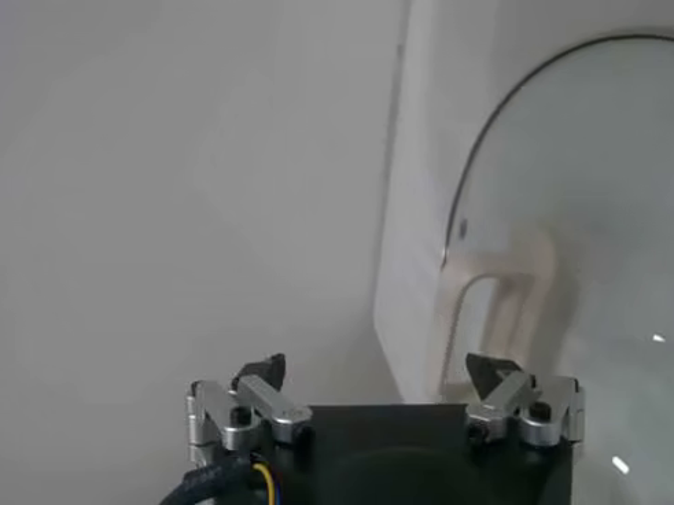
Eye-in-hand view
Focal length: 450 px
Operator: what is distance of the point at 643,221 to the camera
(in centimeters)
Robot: 18.3 cm
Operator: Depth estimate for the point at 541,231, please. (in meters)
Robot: 0.251 m
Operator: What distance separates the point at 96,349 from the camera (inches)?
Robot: 22.9 in
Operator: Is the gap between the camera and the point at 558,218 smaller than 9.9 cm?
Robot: Nope
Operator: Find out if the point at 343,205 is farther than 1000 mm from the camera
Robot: Nope
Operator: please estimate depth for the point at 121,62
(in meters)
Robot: 0.460 m
